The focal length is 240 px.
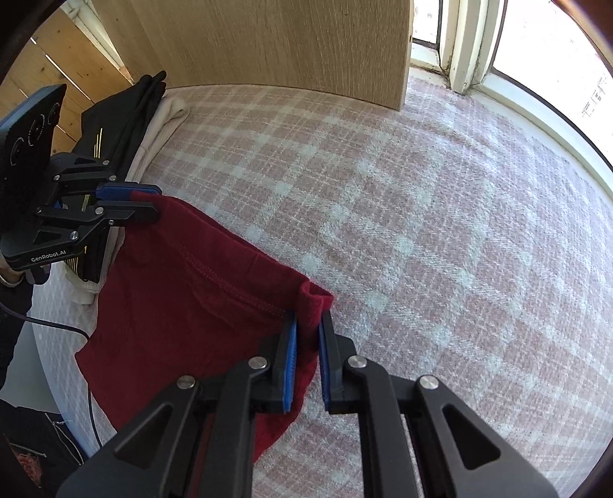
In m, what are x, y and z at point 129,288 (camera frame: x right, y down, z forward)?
(-0.170, 0.033, 0.175)

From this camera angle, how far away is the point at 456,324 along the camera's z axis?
12.3 centimetres

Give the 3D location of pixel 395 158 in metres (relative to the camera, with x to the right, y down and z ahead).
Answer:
(0.067, -0.074, 0.163)

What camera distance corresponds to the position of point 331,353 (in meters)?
0.084

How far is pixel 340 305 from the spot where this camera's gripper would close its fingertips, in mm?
23

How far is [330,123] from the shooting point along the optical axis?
18.4 centimetres

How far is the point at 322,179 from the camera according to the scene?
170 mm

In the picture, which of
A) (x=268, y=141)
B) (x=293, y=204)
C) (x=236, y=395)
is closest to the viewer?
(x=236, y=395)

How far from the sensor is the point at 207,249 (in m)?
0.157

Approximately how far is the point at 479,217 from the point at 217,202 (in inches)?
8.15

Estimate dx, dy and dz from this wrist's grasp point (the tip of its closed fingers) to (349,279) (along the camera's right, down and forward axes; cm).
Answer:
(2.5, -2.1, 1.6)

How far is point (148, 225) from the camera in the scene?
177mm

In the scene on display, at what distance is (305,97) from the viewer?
0.201 metres

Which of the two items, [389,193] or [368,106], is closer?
[389,193]

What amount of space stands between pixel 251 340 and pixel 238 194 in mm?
113

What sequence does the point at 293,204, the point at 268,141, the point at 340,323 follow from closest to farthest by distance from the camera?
the point at 340,323, the point at 293,204, the point at 268,141

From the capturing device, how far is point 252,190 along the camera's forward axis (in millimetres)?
180

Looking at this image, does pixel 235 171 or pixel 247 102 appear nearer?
pixel 235 171

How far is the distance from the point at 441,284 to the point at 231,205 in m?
0.165

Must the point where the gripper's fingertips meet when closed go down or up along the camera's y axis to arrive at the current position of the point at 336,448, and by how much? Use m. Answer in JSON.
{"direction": "down", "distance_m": 0.090}

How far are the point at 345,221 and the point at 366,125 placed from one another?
0.311 feet

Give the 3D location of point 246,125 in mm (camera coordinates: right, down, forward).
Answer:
(-62, -128, 205)

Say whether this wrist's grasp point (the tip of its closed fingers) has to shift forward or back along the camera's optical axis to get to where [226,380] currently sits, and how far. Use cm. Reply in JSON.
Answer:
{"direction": "back", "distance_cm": 6.3}

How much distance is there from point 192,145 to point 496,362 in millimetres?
336

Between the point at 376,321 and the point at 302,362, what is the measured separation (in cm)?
5.1

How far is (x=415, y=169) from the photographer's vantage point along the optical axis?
157 mm

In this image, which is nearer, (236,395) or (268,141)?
(236,395)
